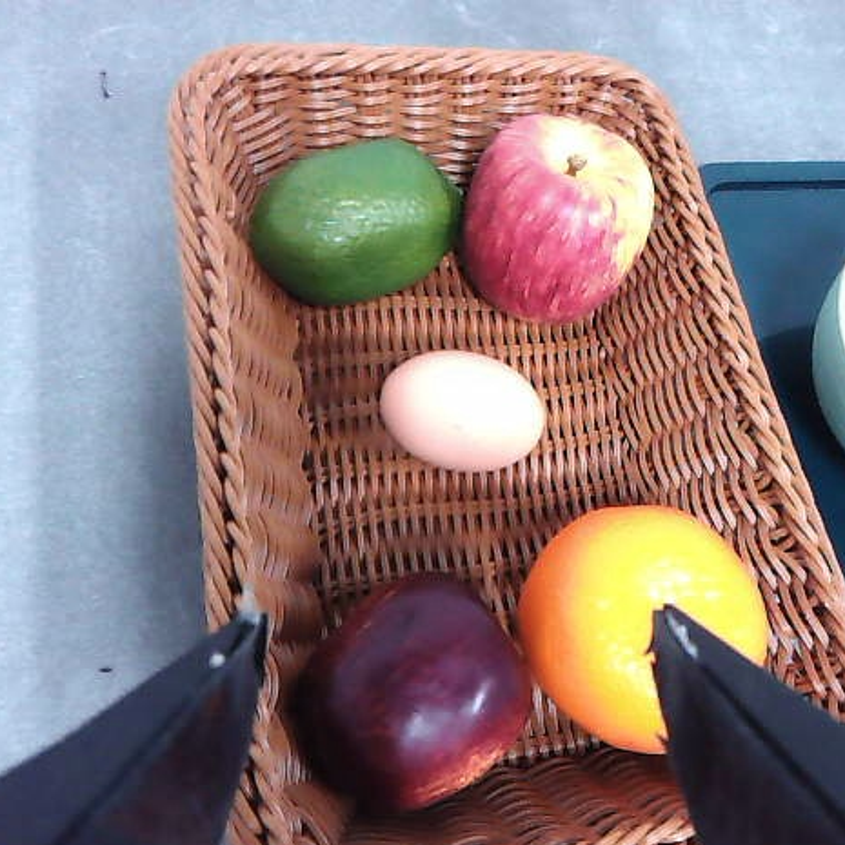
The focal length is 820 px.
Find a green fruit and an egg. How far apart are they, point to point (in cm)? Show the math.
Green fruit: pixel (353, 222), depth ~ 29.1 cm
Egg: pixel (462, 409), depth ~ 28.6 cm
Offset across the image ~ 7.7 cm
Depth offset = 29.1 - 28.6 = 0.5 cm
Straight-line distance = sqrt(offset across the image**2 + depth offset**2) = sqrt(7.7**2 + 0.5**2) = 7.7 cm
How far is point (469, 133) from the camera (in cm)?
34.8
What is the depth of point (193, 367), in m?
0.258
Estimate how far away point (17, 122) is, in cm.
35.2
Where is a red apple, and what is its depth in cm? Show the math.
Pixel: (558, 213)
Edges: (524, 316), (588, 123)
Size in pixels = sqrt((588 - 524)**2 + (316 - 123)**2) = 203 px
Real size ~ 7.6 cm
Depth = focal length * real size / size in pixels = 820 * 7.6 / 203 = 30.7 cm
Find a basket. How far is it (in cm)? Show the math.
Pixel: (320, 513)
Edges: (198, 478), (787, 432)
Size in pixels = sqrt((787 - 198)**2 + (478 - 432)**2) = 591 px
Real size ~ 19.8 cm
Depth = focal length * real size / size in pixels = 820 * 19.8 / 591 = 27.5 cm
